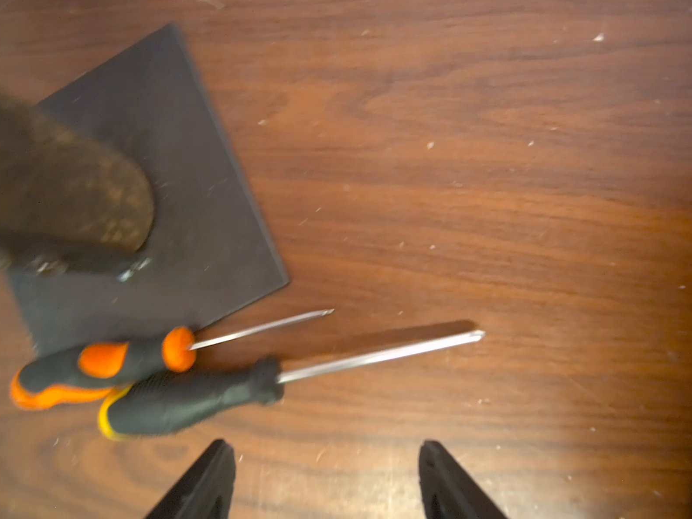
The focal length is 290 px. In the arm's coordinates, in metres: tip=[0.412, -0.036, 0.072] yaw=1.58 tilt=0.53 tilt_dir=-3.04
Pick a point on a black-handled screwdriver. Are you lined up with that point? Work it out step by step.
Black-handled screwdriver: at (169, 401)
Going straight down, the gripper lands at: (328, 389)
Offset right in the image ≈ -0.073 m
Offset up in the image ≈ 0.000 m
Image right, in the arm's axes = (cos(yaw), sin(yaw)) = (cos(1.58), sin(1.58)) = (-0.009, 1.000)
Image up, in the arm's axes = (-sin(yaw), cos(yaw)) = (-1.000, -0.009)
Move = offset right × image right + offset up × image up = -0.073 × (-0.009, 1.000) + 0.000 × (-1.000, -0.009) = (0.001, -0.073) m
Goal = tip + move = (0.412, -0.036) + (0.001, -0.073) = (0.413, -0.109) m
Length of the move = √(0.001² + (-0.073)²) = 0.073 m
Lined up (within 0.02 m)? 0.073 ≥ 0.02, so no
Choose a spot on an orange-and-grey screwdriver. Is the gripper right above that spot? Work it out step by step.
Orange-and-grey screwdriver: at (79, 374)
Going straight down, the gripper lands at: (328, 389)
Offset right in the image ≈ -0.115 m
Offset up in the image ≈ 0.012 m
Image right, in the arm's axes = (cos(yaw), sin(yaw)) = (cos(1.58), sin(1.58)) = (-0.009, 1.000)
Image up, in the arm's axes = (-sin(yaw), cos(yaw)) = (-1.000, -0.009)
Move = offset right × image right + offset up × image up = -0.115 × (-0.009, 1.000) + 0.012 × (-1.000, -0.009) = (-0.011, -0.115) m
Goal = tip + move = (0.412, -0.036) + (-0.011, -0.115) = (0.401, -0.151) m
Length of the move = √((-0.011)² + (-0.115)²) = 0.116 m
Lined up (within 0.02 m)? 0.116 ≥ 0.02, so no
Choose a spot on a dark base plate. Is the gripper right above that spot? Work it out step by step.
Dark base plate: at (137, 103)
Going straight down, the gripper lands at: (328, 389)
Offset right in the image ≈ -0.103 m
Offset up in the image ≈ 0.143 m
Image right, in the arm's axes = (cos(yaw), sin(yaw)) = (cos(1.58), sin(1.58)) = (-0.009, 1.000)
Image up, in the arm's axes = (-sin(yaw), cos(yaw)) = (-1.000, -0.009)
Move = offset right × image right + offset up × image up = -0.103 × (-0.009, 1.000) + 0.143 × (-1.000, -0.009) = (-0.142, -0.104) m
Goal = tip + move = (0.412, -0.036) + (-0.142, -0.104) = (0.270, -0.140) m
Length of the move = √((-0.142)² + (-0.104)²) = 0.176 m
Lined up (within 0.02 m)? 0.176 ≥ 0.02, so no
